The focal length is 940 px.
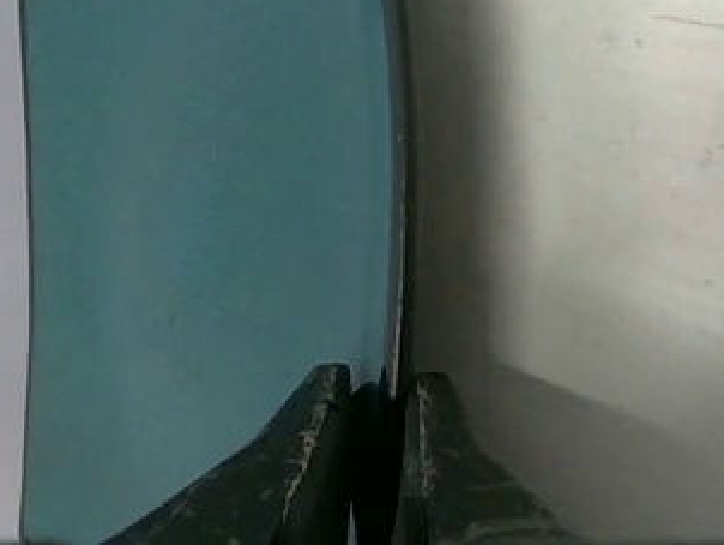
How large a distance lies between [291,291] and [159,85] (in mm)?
65

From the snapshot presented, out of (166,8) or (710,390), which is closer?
(710,390)

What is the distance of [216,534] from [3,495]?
323mm

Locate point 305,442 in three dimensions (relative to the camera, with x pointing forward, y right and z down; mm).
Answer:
(108, -6, 19)

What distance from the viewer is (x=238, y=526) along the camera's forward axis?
0.084 meters

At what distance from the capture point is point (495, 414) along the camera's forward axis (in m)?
0.156

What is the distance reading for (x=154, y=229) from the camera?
8.28 inches

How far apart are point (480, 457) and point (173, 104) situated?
0.125m

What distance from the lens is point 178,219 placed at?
0.202 metres

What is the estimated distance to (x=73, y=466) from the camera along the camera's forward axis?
0.239m

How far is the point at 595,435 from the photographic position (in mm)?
140

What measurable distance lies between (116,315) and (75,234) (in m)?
0.030

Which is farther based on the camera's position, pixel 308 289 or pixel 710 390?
pixel 308 289

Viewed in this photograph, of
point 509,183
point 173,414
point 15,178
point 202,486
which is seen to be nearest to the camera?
point 202,486

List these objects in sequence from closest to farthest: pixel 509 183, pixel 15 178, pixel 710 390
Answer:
pixel 710 390, pixel 509 183, pixel 15 178

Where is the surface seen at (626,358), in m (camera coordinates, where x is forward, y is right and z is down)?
(0.136, 0.039, 0.013)

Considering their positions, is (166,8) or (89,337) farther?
(89,337)

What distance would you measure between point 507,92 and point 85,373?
13.4cm

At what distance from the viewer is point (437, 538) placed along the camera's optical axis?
0.080m

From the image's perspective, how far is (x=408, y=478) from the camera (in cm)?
9.8

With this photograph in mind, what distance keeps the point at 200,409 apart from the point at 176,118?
0.200 ft

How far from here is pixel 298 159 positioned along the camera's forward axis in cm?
16.8

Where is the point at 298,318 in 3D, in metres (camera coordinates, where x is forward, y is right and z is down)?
(0.168, -0.011, 0.008)
